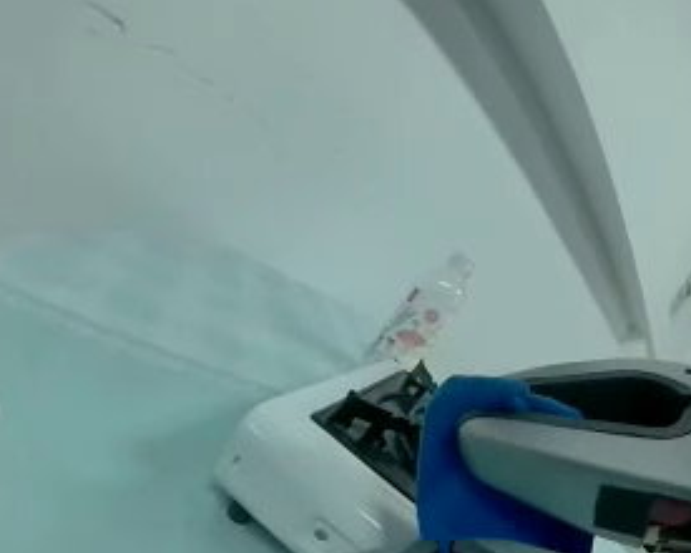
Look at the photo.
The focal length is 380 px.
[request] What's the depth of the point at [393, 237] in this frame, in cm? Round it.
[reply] About 90 centimetres.
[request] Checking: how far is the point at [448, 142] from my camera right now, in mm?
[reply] About 845 millimetres.
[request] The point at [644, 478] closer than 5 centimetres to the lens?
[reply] No.
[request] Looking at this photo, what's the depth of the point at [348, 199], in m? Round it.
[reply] About 0.81 metres.
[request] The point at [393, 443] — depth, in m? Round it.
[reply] About 0.23 metres.
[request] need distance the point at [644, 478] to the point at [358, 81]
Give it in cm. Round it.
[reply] About 76 centimetres.
